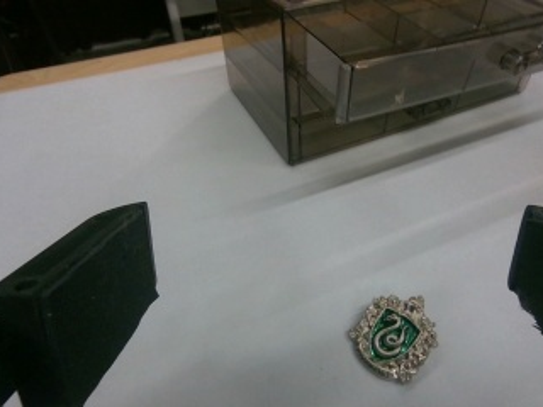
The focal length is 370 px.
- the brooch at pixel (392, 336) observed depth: 16 centimeters
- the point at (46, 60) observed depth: 157 centimeters
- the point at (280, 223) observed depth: 23 centimeters
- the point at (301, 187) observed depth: 25 centimeters
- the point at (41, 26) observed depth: 149 centimeters
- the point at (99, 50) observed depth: 181 centimeters
